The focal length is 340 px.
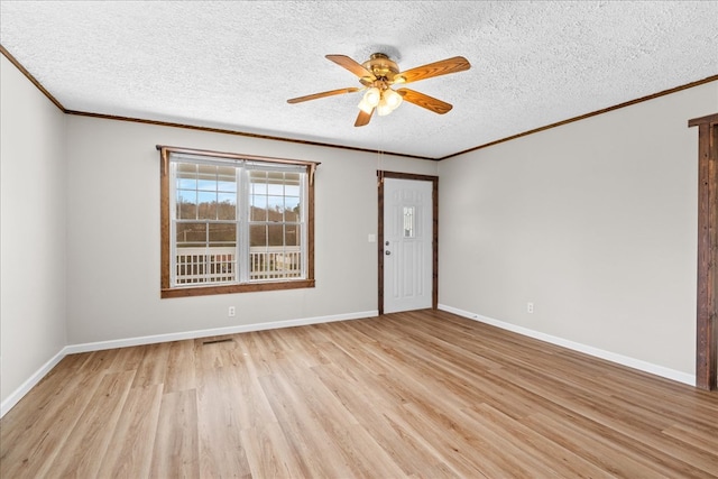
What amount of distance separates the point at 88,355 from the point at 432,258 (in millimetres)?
4615

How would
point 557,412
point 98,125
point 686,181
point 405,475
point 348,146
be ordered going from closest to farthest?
1. point 405,475
2. point 557,412
3. point 686,181
4. point 98,125
5. point 348,146

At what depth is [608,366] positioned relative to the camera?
10.5 feet

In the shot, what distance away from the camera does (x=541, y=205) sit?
13.2 feet

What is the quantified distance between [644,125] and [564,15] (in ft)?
6.02

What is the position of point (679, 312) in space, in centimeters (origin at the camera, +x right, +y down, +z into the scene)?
(270, 61, 286)

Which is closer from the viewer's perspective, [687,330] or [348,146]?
[687,330]

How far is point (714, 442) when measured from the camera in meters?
2.00

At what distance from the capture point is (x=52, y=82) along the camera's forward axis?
2.79 metres

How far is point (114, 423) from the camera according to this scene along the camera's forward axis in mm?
2223

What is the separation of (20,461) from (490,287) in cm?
465

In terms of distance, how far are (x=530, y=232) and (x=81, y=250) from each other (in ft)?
16.5

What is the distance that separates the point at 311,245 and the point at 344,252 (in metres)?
0.54

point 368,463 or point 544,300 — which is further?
point 544,300

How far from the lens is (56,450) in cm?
193

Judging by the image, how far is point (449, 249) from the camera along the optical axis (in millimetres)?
5430

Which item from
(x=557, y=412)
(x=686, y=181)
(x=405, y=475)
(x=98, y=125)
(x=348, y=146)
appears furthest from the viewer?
(x=348, y=146)

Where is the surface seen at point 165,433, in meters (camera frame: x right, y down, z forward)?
(-1.20, 1.21, 2.11)

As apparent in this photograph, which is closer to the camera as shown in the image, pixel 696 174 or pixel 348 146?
pixel 696 174

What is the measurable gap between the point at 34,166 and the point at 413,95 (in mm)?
3109

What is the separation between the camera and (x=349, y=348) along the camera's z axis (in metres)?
3.69

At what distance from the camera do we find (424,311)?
542 cm

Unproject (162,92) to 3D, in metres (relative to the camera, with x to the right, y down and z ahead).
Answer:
(-1.73, -1.29, 2.98)
